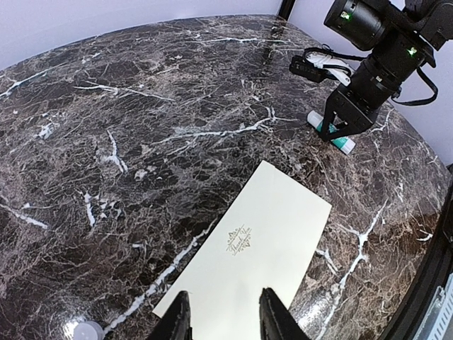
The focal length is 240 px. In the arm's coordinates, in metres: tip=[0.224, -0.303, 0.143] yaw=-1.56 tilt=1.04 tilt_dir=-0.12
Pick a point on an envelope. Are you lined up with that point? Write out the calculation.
Envelope: pixel (262, 244)
Where the gripper would land, going straight down: (195, 309)
Error right in the picture: about 0.068 m
Error up in the picture: about 0.068 m
Picture right, in the arm's axes = (cos(yaw), sin(yaw)) = (cos(-1.56), sin(-1.56)) = (0.011, -1.000)
Picture up, in the arm's axes = (-sin(yaw), cos(yaw)) = (1.000, 0.011)
Move = error right * picture right + error up * picture up = 0.068 * (0.011, -1.000) + 0.068 * (1.000, 0.011) = (0.069, -0.067) m
Target = tip + move = (0.224, -0.303) + (0.069, -0.067) = (0.293, -0.370) m
Length of the move = sqrt(0.069^2 + (-0.067)^2) = 0.096 m
Lined up (within 0.02 m)? 0.096 >= 0.02, so no
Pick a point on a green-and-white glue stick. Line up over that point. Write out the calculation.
Green-and-white glue stick: pixel (343, 143)
Where the gripper would land, going straight down: (195, 309)
Error right in the picture: about 0.220 m
Error up in the picture: about 0.226 m
Picture right, in the arm's axes = (cos(yaw), sin(yaw)) = (cos(-1.56), sin(-1.56)) = (0.011, -1.000)
Picture up, in the arm's axes = (-sin(yaw), cos(yaw)) = (1.000, 0.011)
Move = error right * picture right + error up * picture up = 0.220 * (0.011, -1.000) + 0.226 * (1.000, 0.011) = (0.228, -0.218) m
Target = tip + move = (0.224, -0.303) + (0.228, -0.218) = (0.452, -0.521) m
Length of the move = sqrt(0.228^2 + (-0.218)^2) = 0.315 m
Lined up before the move (within 0.02 m)? 0.315 >= 0.02, so no
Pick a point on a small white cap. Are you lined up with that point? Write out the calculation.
Small white cap: pixel (85, 331)
Where the gripper would land, going straight down: (195, 309)
Error right in the picture: about -0.094 m
Error up in the picture: about -0.031 m
Picture right, in the arm's axes = (cos(yaw), sin(yaw)) = (cos(-1.56), sin(-1.56)) = (0.011, -1.000)
Picture up, in the arm's axes = (-sin(yaw), cos(yaw)) = (1.000, 0.011)
Move = error right * picture right + error up * picture up = -0.094 * (0.011, -1.000) + (-0.031) * (1.000, 0.011) = (-0.032, 0.094) m
Target = tip + move = (0.224, -0.303) + (-0.032, 0.094) = (0.192, -0.209) m
Length of the move = sqrt((-0.032)^2 + 0.094^2) = 0.099 m
Lined up (within 0.02 m)? 0.099 >= 0.02, so no
